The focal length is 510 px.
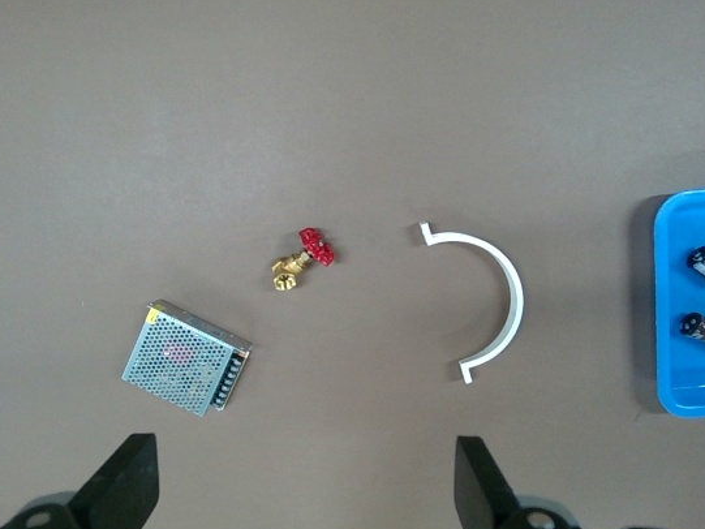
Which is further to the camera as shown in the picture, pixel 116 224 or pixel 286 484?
pixel 286 484

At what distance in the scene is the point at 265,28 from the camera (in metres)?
0.58

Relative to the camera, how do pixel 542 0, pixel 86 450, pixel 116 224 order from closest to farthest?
1. pixel 542 0
2. pixel 116 224
3. pixel 86 450

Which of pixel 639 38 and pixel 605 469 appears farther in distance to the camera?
pixel 605 469

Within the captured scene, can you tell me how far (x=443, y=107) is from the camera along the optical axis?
1.914 ft

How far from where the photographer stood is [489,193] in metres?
0.59

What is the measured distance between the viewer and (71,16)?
0.58 meters

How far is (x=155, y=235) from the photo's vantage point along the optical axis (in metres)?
0.61

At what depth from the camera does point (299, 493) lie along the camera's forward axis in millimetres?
651

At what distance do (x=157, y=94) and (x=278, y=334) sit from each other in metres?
0.32

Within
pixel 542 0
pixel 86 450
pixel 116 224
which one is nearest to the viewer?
pixel 542 0

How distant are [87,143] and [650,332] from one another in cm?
71.5

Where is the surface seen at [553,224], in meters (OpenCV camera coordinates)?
(0.235, -0.046, 0.599)

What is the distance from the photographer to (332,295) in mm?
615

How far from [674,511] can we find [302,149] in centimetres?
65.0

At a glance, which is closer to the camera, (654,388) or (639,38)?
(639,38)

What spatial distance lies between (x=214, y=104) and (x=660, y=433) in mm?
674

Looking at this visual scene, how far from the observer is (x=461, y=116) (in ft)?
1.92

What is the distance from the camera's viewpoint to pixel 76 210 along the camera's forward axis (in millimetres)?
607

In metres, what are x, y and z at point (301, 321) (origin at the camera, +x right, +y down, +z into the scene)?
(-0.063, 0.070, 0.620)

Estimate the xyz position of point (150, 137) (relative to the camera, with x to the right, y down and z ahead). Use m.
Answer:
(-0.240, -0.151, 0.594)

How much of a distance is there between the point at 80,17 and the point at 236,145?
23.2cm

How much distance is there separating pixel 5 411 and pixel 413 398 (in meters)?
0.53
